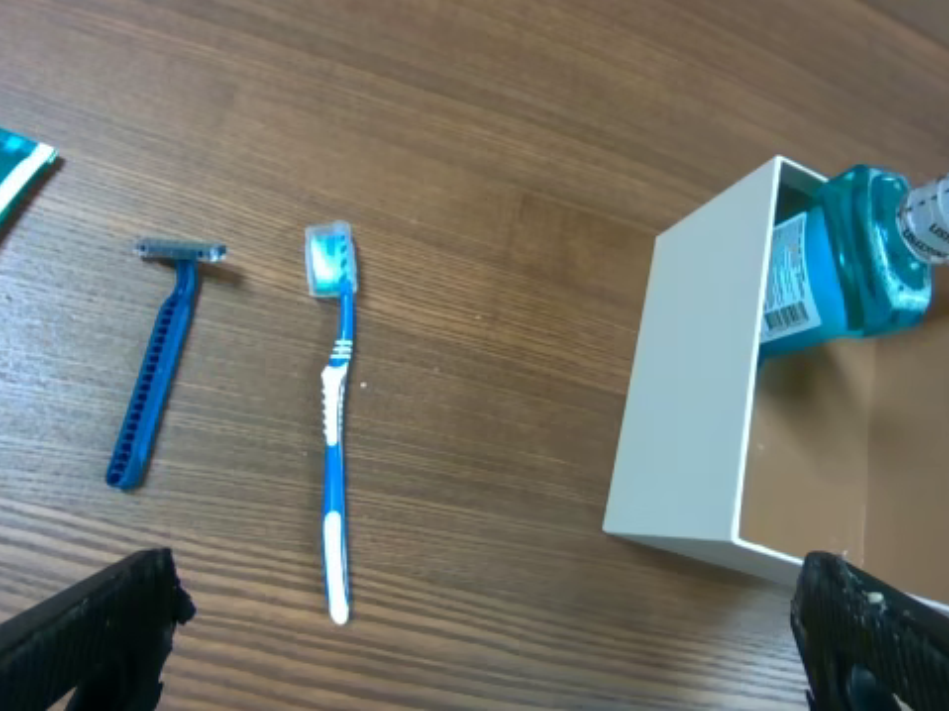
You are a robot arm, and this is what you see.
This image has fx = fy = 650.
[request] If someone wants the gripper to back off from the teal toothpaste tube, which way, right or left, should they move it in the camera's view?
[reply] Right
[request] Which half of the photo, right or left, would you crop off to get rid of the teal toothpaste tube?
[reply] Left
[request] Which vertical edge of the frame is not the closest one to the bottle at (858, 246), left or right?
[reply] Left
